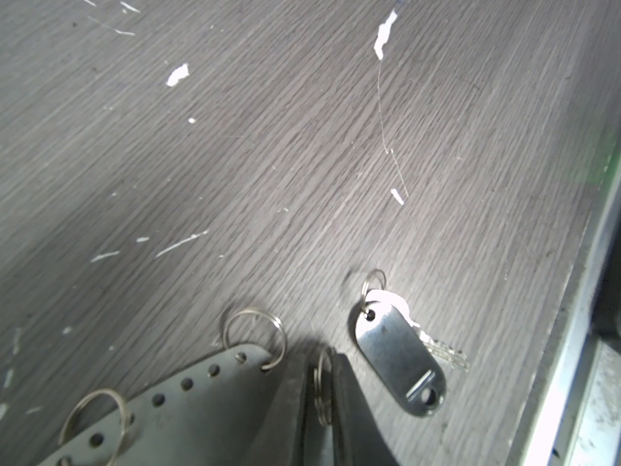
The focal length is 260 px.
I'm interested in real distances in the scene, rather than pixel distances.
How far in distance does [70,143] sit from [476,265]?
0.185m

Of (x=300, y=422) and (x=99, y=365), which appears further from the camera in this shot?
(x=99, y=365)

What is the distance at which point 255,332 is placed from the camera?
10.4cm

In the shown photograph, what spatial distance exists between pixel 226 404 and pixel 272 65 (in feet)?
0.457

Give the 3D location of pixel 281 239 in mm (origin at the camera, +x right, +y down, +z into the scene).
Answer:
(-12, 2, 112)

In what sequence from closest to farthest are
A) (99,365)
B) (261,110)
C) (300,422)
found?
(300,422) < (99,365) < (261,110)

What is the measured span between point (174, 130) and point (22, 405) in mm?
103

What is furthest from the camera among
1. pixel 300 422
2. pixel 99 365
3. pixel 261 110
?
pixel 261 110

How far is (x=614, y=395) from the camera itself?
0.123 metres

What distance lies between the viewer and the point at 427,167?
13.0cm

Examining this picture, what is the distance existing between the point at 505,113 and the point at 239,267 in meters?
0.166

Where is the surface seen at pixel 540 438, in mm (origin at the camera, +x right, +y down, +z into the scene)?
(101, 84, 114)

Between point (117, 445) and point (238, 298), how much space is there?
5.7 cm

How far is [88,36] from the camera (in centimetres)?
11.5

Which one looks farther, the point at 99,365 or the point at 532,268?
the point at 532,268

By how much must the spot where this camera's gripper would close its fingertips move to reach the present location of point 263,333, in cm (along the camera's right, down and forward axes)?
(-2.0, -1.0, 0.9)

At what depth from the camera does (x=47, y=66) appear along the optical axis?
11.0 centimetres

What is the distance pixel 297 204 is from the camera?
4.58 inches

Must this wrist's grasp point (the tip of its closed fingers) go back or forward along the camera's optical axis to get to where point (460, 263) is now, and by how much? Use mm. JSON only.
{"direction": "forward", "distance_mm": 28}

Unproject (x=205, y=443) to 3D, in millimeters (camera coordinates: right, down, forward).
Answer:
(-37, 69, 95)

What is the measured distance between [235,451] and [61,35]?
0.174m

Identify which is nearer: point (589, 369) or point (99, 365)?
point (99, 365)

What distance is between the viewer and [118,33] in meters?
0.117

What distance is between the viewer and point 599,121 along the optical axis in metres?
0.156

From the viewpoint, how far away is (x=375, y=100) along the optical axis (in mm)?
133

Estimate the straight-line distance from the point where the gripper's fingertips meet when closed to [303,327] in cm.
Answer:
1.7

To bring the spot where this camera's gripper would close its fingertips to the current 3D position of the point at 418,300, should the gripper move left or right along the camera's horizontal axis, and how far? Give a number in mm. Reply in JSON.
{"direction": "right", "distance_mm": 47}
